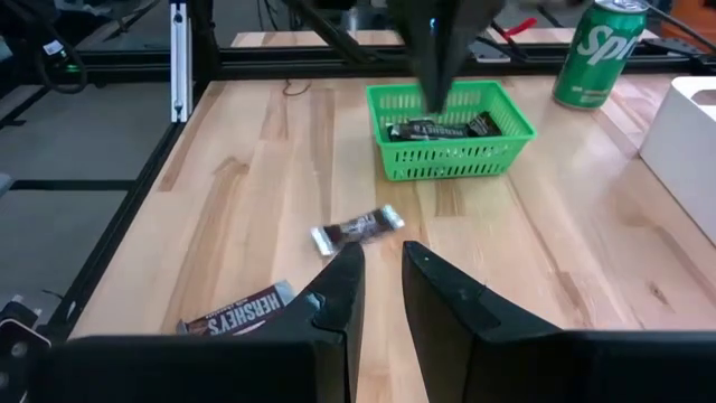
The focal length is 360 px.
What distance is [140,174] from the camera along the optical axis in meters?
0.385

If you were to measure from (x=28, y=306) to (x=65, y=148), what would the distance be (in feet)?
6.380

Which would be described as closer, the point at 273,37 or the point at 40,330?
the point at 40,330

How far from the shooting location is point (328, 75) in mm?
535

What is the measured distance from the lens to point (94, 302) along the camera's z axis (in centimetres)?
27.9

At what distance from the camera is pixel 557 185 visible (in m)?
0.371

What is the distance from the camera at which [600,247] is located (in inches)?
12.36

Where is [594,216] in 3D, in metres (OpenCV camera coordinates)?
(0.225, 0.017, 0.339)

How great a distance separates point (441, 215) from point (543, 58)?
358mm

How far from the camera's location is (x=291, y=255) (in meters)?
0.310

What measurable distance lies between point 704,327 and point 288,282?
30.9 cm

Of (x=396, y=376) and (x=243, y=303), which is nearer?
(x=396, y=376)

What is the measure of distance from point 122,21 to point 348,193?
3075 mm

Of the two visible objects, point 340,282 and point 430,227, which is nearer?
point 340,282

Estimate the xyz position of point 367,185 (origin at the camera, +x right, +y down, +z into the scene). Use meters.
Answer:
(0.013, -0.013, 0.374)

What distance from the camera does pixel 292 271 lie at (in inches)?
11.78

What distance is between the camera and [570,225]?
332 mm

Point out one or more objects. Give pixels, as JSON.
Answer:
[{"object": "green basket", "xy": [450, 132]}]
